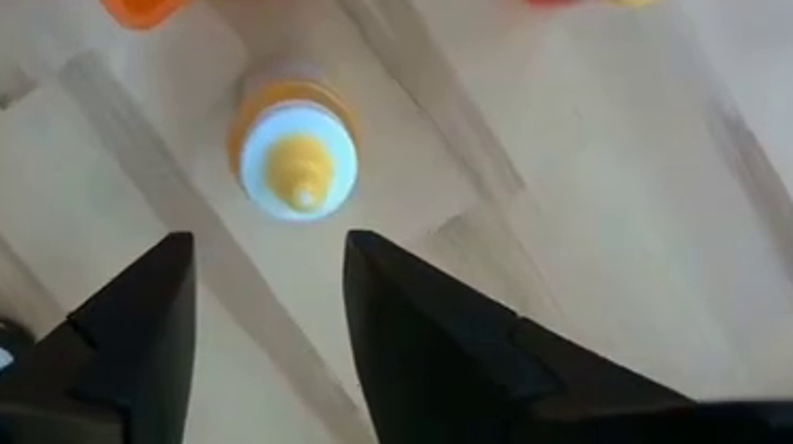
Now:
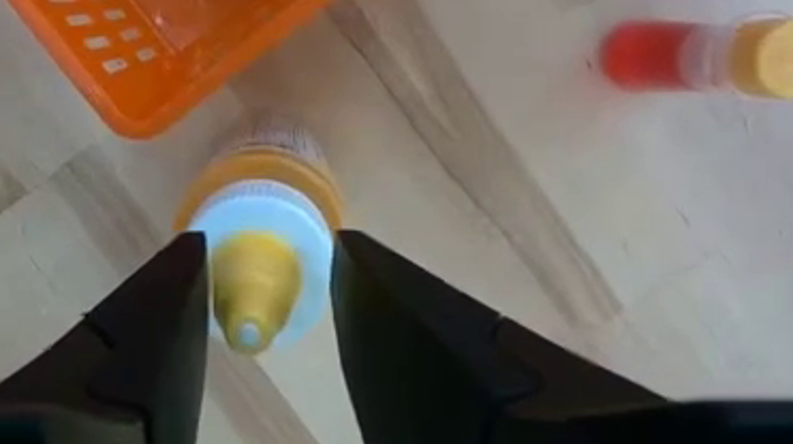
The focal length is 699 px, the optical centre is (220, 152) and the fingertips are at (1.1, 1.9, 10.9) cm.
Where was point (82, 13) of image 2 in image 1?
out of view
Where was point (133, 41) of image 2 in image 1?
out of view
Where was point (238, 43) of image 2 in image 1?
out of view
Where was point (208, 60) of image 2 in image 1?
out of view
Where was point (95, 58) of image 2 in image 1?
out of view
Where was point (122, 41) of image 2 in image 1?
out of view
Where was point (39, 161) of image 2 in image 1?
[47, 58]
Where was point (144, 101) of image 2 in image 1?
[141, 0]
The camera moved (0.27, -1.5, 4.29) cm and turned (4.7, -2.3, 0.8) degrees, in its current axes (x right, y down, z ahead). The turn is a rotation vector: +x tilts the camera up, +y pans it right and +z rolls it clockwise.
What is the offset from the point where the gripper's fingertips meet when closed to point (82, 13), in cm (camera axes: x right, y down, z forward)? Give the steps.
Same point in image 1: out of view, so can't triangulate
Depth ≈ 17.3 cm
Right of the camera = (x − centre x) × depth ÷ focal length = (82 − 220) × 17.3 ÷ 699 = -3.4 cm
Down from the camera = (y − centre y) × depth ÷ focal length = (13 − 152) × 17.3 ÷ 699 = -3.4 cm
Offset = (right, down, depth) − fingertips = (-3.4, -3.4, 17.3) − (1.1, 1.9, 10.9) = (-4.5, -5.3, 6.4) cm
If I closed now, would that point be between the fingertips? no
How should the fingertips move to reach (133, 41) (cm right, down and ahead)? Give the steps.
Same point in image 1: out of view, so can't triangulate
Depth ≈ 18.7 cm
Right of the camera = (x − centre x) × depth ÷ focal length = (133 − 220) × 18.7 ÷ 699 = -2.3 cm
Down from the camera = (y − centre y) × depth ÷ focal length = (41 − 152) × 18.7 ÷ 699 = -3.0 cm
Offset = (right, down, depth) − fingertips = (-2.3, -3.0, 18.7) − (1.1, 1.9, 10.9) = (-3.4, -4.9, 7.8) cm
If I closed now, would that point be between the fingertips? no
